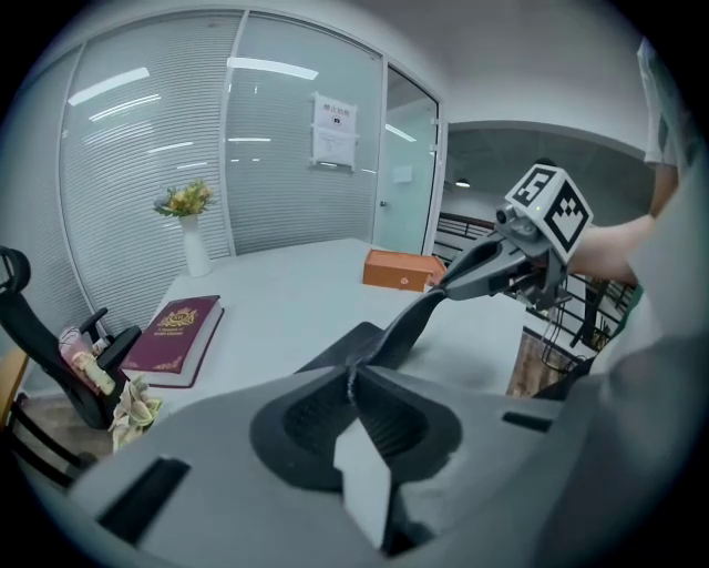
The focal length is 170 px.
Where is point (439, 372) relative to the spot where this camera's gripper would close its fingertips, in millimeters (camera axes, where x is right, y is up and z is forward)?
(137, -94, 133)

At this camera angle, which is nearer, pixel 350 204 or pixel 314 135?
pixel 314 135

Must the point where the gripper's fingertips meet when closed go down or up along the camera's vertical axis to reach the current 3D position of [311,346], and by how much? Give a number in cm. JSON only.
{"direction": "down", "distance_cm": 6.0}

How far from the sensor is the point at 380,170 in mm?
1240

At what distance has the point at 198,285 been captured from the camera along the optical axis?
46.1cm

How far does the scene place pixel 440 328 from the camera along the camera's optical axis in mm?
340

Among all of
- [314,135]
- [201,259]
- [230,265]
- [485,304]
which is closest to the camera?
[485,304]

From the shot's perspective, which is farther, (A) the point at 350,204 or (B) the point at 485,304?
(A) the point at 350,204

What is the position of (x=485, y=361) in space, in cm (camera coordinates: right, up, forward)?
(25.4, -14.7, 25.3)

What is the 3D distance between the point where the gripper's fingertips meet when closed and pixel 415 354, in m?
0.21

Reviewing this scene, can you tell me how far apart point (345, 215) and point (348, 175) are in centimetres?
30.2

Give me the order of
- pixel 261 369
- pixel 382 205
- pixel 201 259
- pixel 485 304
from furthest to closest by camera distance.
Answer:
pixel 382 205 → pixel 201 259 → pixel 485 304 → pixel 261 369

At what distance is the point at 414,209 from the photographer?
2026 millimetres

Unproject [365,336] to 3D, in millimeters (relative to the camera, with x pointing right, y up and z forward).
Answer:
(24, -102, 316)

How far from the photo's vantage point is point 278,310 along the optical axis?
14.99 inches

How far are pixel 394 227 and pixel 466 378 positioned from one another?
2370mm

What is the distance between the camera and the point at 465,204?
4.11 meters

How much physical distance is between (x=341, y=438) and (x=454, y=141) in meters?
6.35

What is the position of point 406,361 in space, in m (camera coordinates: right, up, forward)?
(0.092, -0.132, 0.265)

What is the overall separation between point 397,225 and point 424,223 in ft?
1.43

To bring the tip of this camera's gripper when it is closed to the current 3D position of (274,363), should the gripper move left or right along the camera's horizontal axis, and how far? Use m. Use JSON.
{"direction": "left", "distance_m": 0.138}

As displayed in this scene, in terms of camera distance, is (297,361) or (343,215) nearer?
(297,361)

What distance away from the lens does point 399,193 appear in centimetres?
212.4

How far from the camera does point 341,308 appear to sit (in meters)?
0.40

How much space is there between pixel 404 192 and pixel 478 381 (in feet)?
7.79

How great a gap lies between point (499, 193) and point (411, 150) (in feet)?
11.92

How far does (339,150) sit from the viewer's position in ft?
3.20
